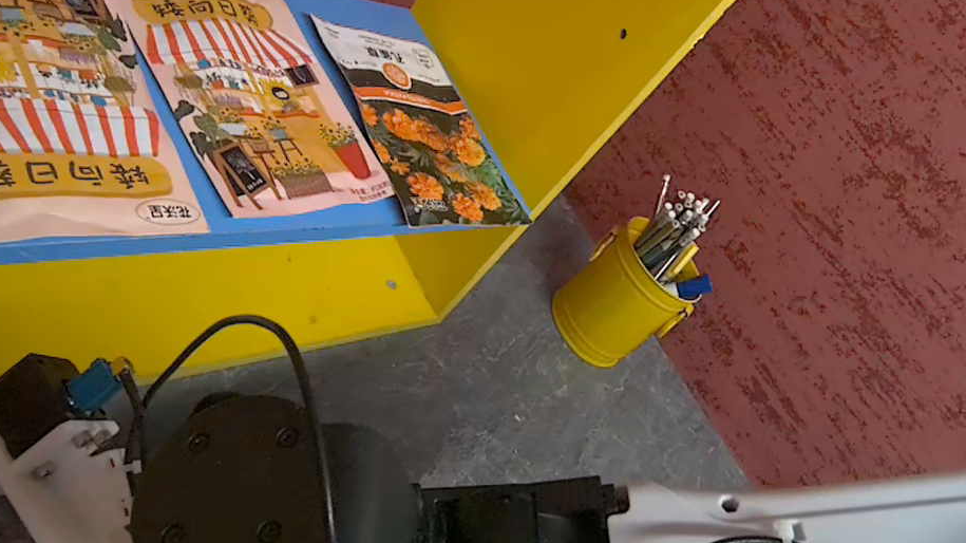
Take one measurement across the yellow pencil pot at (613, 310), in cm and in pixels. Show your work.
Actual span ≈ 8.9 cm
Opposite edges: (592, 258), (644, 341)
Apparent span = √((644 − 592)² + (341 − 258)²) = 98 px
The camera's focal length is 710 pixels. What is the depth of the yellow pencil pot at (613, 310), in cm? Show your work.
Depth = focal length × actual span ÷ apparent span = 710 × 8.9 ÷ 98 = 64.5 cm
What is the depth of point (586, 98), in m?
0.484
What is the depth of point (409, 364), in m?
0.573
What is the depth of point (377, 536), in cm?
19.2
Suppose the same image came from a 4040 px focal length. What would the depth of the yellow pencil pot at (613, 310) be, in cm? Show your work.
Depth = focal length × actual span ÷ apparent span = 4040 × 8.9 ÷ 98 = 366.9 cm
